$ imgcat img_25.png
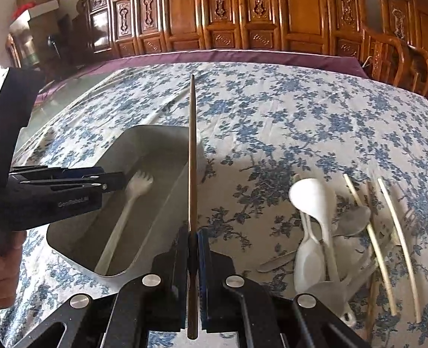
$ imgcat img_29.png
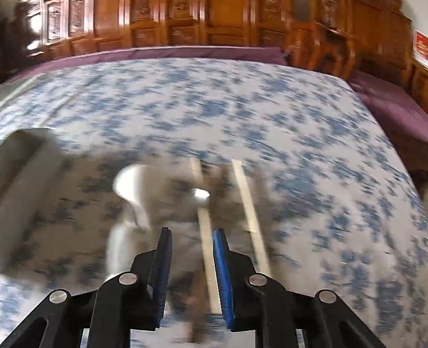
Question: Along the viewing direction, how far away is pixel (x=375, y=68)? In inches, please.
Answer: 38.9 inches

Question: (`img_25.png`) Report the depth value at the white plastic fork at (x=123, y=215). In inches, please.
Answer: 10.6 inches

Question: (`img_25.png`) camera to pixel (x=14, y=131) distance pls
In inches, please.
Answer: 3.8 inches

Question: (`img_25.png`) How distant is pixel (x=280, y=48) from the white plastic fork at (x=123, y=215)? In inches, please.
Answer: 47.0 inches

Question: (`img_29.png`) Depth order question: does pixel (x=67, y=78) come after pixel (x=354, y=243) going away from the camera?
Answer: yes

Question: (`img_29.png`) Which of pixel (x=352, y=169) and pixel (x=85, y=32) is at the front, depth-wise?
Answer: pixel (x=352, y=169)

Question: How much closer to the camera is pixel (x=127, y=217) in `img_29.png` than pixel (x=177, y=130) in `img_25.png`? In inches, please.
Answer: 2.8 inches

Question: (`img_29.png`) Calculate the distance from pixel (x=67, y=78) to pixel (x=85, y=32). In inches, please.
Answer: 35.6 inches

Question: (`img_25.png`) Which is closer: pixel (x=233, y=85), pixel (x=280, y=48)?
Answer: pixel (x=233, y=85)

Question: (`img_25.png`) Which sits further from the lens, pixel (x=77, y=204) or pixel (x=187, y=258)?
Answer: pixel (x=77, y=204)

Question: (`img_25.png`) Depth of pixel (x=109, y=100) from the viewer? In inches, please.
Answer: 21.7 inches

